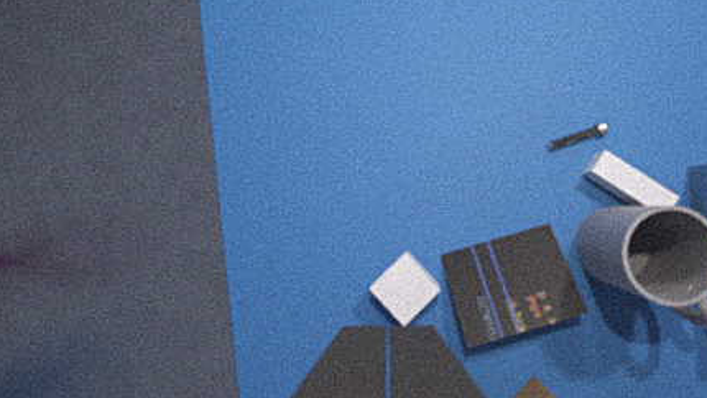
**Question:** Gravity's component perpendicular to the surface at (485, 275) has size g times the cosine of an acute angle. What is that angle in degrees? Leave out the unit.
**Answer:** 27

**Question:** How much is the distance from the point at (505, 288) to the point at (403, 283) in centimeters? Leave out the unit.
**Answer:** 9

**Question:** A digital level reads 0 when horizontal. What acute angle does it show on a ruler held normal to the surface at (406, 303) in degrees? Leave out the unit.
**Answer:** 90

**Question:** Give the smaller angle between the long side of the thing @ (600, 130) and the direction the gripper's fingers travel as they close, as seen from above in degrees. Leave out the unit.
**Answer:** 19

